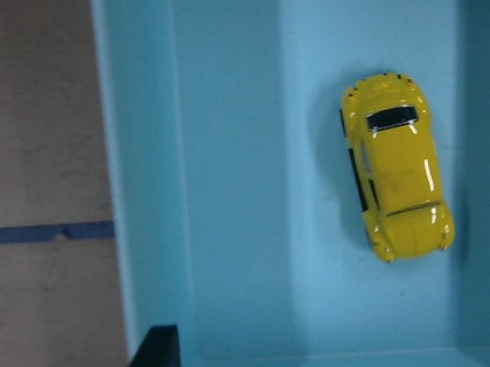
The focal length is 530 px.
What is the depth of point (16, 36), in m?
0.29
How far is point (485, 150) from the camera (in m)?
0.31
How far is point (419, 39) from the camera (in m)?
0.30
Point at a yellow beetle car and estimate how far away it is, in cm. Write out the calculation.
Position in the image: (385, 114)
Endpoints: (376, 75), (417, 256)
Span in pixels = sqrt((417 - 376)^2 + (256 - 75)^2) = 186 px
Actual span: about 10.0 cm
Depth = focal length * actual span / span in pixels = 530 * 10.0 / 186 = 28.5 cm
